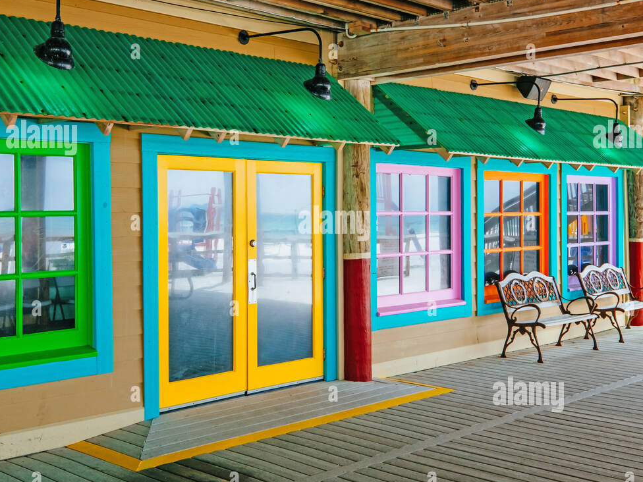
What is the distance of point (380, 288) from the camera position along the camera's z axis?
7585 millimetres

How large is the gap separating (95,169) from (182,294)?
1215 mm

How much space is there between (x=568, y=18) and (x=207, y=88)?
8.90ft

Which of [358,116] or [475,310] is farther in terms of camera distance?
[475,310]

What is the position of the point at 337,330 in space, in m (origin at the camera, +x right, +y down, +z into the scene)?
(0.15, 0.85, 7.08)

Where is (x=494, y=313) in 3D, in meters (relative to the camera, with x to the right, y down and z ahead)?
(1.98, 0.83, 8.60)

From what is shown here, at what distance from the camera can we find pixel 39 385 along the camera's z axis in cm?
508

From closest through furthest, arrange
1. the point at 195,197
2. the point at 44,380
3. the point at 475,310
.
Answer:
the point at 44,380, the point at 195,197, the point at 475,310

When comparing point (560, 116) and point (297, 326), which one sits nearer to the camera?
point (297, 326)

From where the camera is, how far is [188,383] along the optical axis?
19.7ft

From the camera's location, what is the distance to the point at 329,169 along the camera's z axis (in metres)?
7.01

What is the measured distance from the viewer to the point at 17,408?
196 inches

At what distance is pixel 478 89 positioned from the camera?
8.82 m

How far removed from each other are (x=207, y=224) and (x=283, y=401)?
1.59 metres

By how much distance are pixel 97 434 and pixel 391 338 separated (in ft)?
10.2

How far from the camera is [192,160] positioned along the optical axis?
19.7 feet

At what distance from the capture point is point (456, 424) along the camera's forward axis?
564 centimetres

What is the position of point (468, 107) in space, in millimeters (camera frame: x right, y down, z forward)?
(1624, -1477, 8329)

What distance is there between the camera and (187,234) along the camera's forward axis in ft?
19.7

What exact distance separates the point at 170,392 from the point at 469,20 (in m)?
3.75

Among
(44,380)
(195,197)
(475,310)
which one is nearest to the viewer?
(44,380)

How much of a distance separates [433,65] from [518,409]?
115 inches

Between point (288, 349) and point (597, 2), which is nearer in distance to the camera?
point (597, 2)
